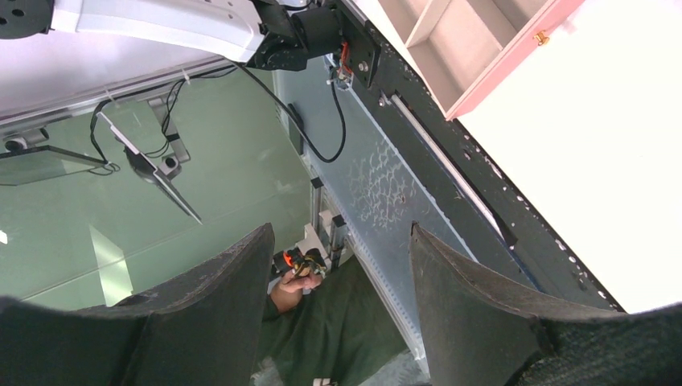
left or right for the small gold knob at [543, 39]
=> Right
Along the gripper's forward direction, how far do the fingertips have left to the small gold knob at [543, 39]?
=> Around 14.4 cm
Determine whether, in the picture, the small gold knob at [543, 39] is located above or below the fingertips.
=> Above
